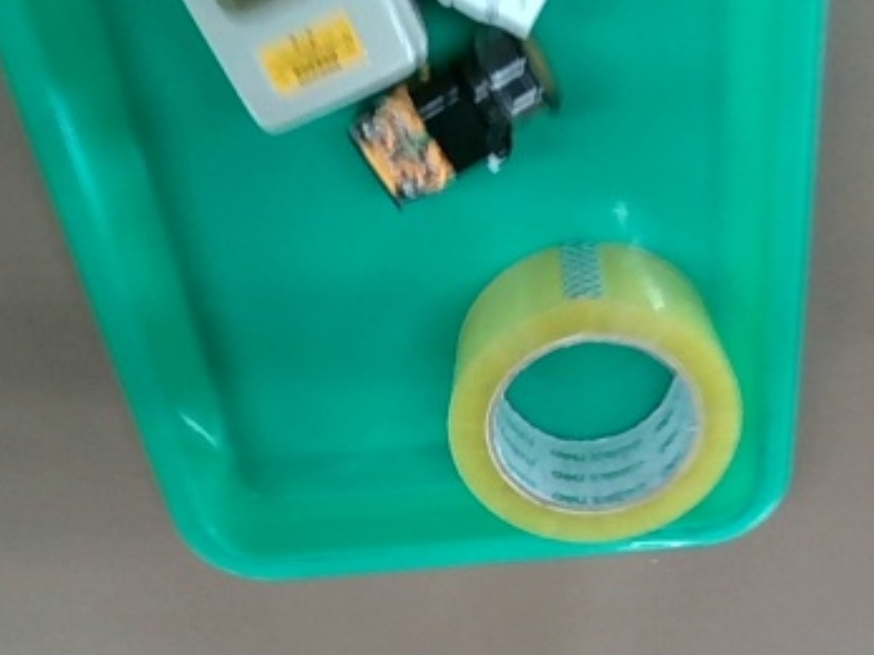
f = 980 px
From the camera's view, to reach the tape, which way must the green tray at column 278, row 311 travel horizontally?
Right.

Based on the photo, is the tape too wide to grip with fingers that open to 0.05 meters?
Yes.

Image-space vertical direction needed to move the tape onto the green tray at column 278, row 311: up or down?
Up.

